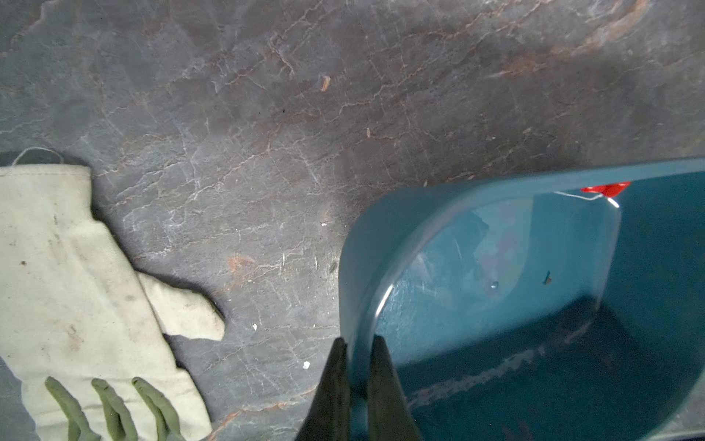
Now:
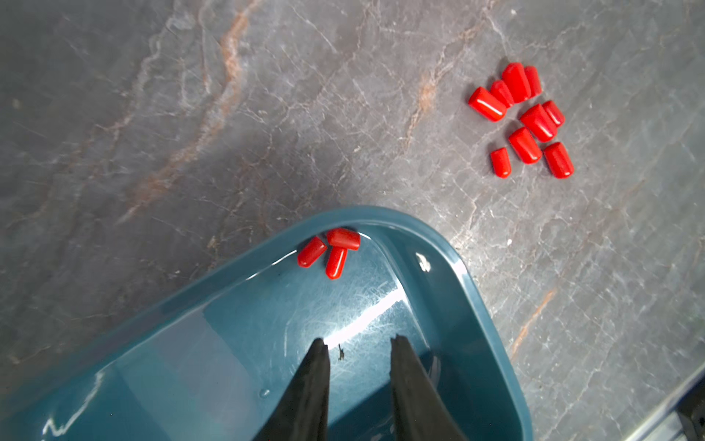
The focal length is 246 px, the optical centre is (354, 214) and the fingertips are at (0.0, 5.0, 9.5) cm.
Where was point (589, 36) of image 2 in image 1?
out of view
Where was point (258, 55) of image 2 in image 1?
[664, 3]
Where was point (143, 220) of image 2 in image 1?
[502, 85]
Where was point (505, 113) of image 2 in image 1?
out of view
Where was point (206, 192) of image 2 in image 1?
[552, 91]
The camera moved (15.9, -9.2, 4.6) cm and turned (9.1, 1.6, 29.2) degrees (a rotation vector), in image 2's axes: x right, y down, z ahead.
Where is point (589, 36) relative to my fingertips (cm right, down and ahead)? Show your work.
In image 1: out of view, so can't triangulate
Depth: about 16.9 cm
Right of the camera: about 16.2 cm
Down from the camera: about -11.5 cm
From the fingertips = (right, down, depth) - fingertips = (16.2, -11.5, 16.9) - (0.0, 5.0, 9.5) = (16.2, -16.5, 7.4) cm
Would the fingertips close on that exact spot? no
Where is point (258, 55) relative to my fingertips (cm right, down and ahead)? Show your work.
In image 1: (664, 3)
Lens distortion: small
Without the rotation = (664, 3) rotated by (-9.1, -1.6, -29.2) degrees = (497, -31)
Disparity in x = 497 - 258 = 239 px
Pixels from centre = 497 - 354 = 143 px
Depth = (focal length * move right - pixels from centre * move ahead) / disparity = (246 * 15.9 - 143 * 4.6) / 239 = (3911.4 - 657.8) / 239 = 3253.6 / 239 = 13.6 cm
Right of the camera: about -5.3 cm
Down from the camera: about -8.2 cm
From the fingertips = (right, down, depth) - fingertips = (-5.3, -8.2, 13.6) - (0.0, 5.0, 9.5) = (-5.3, -13.2, 4.1) cm
Would the fingertips close on that exact spot? no
